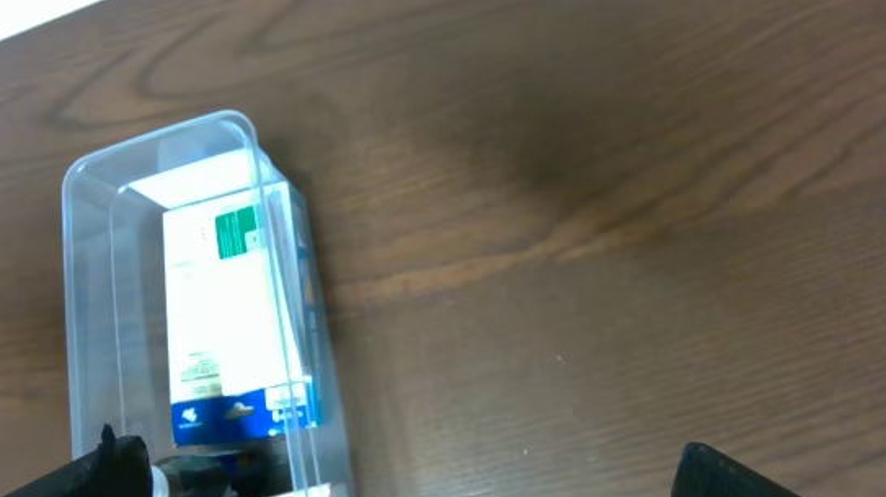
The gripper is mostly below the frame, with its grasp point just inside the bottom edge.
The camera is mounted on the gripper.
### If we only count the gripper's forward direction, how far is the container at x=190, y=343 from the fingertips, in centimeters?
23.7cm

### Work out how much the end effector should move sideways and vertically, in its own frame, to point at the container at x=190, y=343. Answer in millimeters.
151mm to the left; 110mm down

